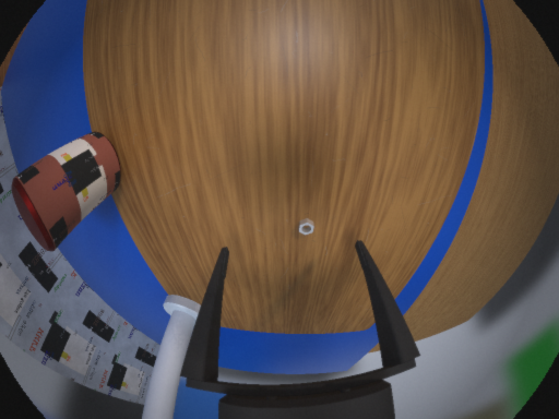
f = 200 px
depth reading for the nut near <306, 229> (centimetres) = 17.9
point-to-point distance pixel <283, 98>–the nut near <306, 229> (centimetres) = 11.4
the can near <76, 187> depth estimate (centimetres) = 9.6
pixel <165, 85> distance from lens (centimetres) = 11.2
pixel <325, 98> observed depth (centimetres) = 11.7
